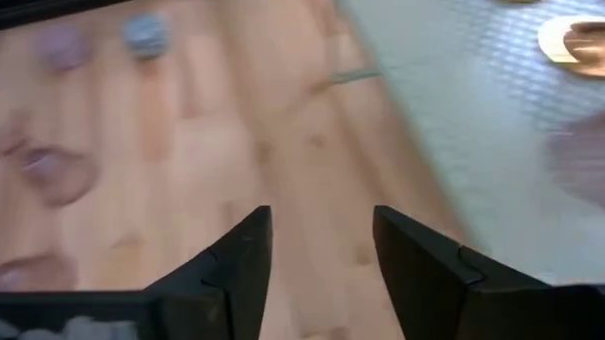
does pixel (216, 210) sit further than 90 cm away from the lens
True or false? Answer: False.
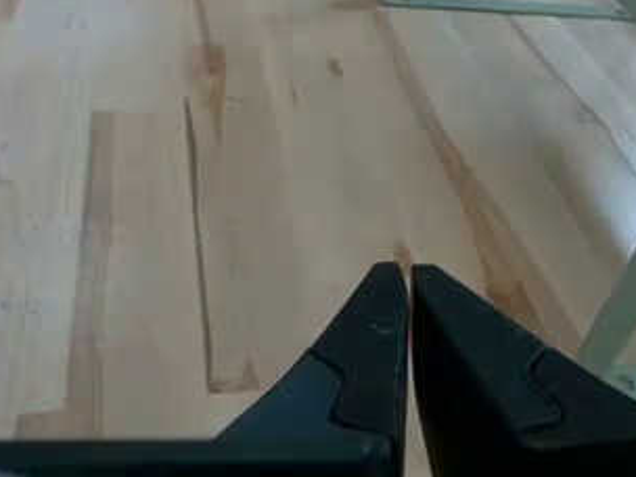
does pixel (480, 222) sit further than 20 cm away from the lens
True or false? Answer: True.
